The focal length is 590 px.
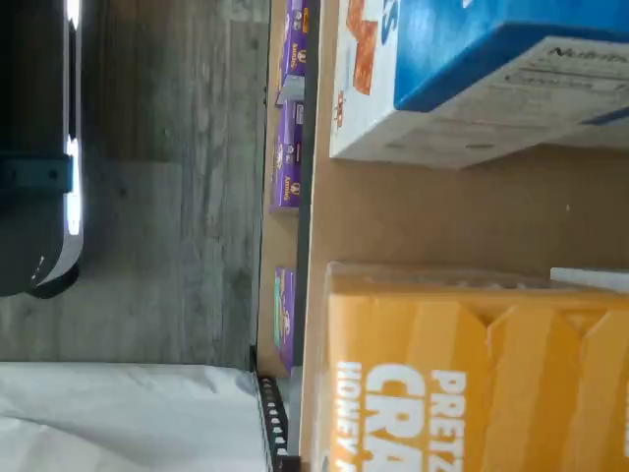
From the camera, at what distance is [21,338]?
0.997 meters

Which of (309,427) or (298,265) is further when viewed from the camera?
(298,265)

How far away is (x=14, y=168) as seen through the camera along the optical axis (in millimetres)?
646

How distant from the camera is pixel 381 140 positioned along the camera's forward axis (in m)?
0.247

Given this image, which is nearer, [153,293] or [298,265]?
[298,265]

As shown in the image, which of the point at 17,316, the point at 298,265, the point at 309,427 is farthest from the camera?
the point at 17,316

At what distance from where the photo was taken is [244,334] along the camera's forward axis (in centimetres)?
105.1

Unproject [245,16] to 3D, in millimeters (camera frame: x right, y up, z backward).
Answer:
(-136, 403, -1044)

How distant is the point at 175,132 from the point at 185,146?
0.028 meters

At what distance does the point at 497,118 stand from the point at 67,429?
96.6 centimetres

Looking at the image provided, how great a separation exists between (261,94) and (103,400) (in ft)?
1.910

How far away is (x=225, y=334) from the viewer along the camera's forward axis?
3.432ft

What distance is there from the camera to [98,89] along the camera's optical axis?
100.9 centimetres

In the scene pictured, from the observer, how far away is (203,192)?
1.038 metres

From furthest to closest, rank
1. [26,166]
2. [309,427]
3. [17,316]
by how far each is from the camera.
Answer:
[17,316], [26,166], [309,427]

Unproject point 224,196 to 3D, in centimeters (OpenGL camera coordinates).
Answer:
(-17.3, 8.9, -104.3)

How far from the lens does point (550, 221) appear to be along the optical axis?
341 mm

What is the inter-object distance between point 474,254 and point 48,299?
0.867 meters

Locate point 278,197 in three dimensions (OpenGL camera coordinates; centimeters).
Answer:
(-6.0, 6.7, -79.6)

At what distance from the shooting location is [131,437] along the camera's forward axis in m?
0.984

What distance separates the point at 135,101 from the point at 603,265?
866 millimetres

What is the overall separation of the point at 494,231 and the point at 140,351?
2.704 feet

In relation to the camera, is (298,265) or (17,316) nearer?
(298,265)
